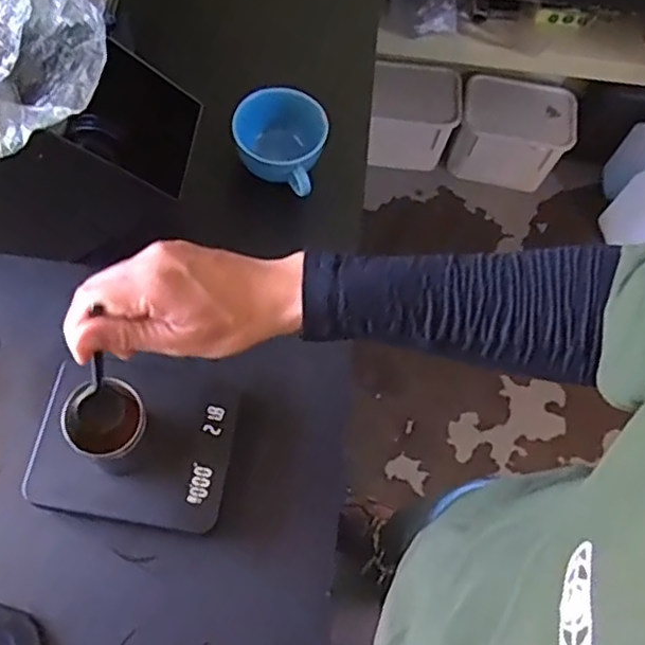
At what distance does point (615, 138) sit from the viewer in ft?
6.109

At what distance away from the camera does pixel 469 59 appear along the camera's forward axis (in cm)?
113.6

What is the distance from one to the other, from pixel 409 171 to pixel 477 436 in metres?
0.727

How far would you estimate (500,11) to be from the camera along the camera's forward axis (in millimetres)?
1087

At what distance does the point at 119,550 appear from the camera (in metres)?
0.555

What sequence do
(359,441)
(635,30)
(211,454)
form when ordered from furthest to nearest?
(359,441), (635,30), (211,454)

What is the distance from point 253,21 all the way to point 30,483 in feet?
2.236

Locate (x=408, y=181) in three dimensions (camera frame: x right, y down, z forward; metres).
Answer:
(0.235, -0.388, 1.836)

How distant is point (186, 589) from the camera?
1.796 ft

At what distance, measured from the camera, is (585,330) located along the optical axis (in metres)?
0.419

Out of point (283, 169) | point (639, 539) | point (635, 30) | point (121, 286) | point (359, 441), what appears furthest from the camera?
point (359, 441)

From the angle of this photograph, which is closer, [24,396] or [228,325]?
[228,325]

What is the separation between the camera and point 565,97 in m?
1.720

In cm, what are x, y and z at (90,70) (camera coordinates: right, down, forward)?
(-16.6, -18.0, 45.9)

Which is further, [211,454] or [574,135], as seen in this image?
[574,135]

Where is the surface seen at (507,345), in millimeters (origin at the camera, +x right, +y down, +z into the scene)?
(115, 14, 429)

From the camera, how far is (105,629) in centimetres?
53.7

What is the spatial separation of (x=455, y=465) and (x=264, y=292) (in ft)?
4.177

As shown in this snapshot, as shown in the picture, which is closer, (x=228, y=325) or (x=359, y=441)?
(x=228, y=325)

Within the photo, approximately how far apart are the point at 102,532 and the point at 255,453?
0.141 m

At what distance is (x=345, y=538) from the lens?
55.06 inches

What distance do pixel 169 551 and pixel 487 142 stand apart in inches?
56.76

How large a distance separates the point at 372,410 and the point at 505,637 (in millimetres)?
1258
